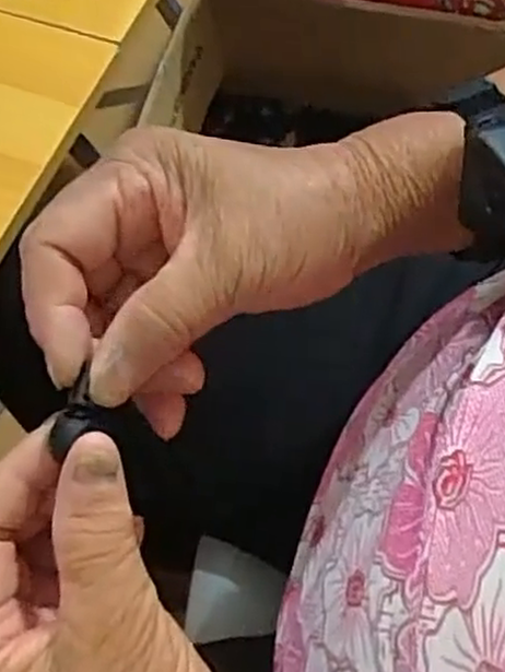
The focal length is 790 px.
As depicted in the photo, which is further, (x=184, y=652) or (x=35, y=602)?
(x=35, y=602)

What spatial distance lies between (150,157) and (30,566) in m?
0.139

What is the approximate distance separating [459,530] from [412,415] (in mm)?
74

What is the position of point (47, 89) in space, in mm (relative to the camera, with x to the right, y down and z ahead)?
(-125, -150, 463)

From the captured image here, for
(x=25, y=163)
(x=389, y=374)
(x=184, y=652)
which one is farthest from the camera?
(x=25, y=163)

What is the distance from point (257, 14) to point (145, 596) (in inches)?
32.39

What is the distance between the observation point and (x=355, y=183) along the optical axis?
0.852ft

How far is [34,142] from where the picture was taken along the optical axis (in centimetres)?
43.7

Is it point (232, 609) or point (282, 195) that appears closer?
point (282, 195)

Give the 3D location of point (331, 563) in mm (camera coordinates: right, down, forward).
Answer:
(29, 82, 308)

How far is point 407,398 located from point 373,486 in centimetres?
3.7

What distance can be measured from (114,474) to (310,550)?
0.411 ft

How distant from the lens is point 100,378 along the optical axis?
236mm

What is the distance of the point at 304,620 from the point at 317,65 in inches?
31.93

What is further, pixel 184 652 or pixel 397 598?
pixel 397 598

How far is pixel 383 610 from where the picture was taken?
10.28 inches

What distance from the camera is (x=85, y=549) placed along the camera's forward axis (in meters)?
0.229

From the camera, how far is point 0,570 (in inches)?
9.25

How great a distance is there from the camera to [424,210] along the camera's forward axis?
272mm

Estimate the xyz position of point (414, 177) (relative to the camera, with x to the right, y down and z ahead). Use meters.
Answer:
(0.055, -0.054, 0.266)

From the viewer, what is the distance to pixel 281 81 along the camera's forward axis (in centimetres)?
101.9

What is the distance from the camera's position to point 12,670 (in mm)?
223

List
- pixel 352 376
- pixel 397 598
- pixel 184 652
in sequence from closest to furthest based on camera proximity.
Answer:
pixel 184 652 → pixel 397 598 → pixel 352 376
